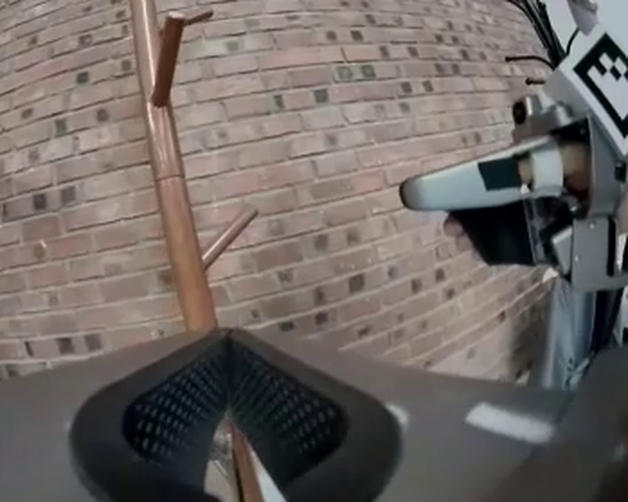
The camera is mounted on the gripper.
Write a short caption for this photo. Wooden peg stand by a brick wall
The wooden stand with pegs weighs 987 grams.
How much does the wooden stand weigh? The wooden stand weighs 987 grams.
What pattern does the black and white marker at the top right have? It has a blocky pattern of black and white squares inside a black border.
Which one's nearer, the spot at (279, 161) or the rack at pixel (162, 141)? Closer: the rack at pixel (162, 141)
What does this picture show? A wooden stand with pegs in front of a brick wall, with gripper parts at the bottom of the view and another gripper-like device at the right.
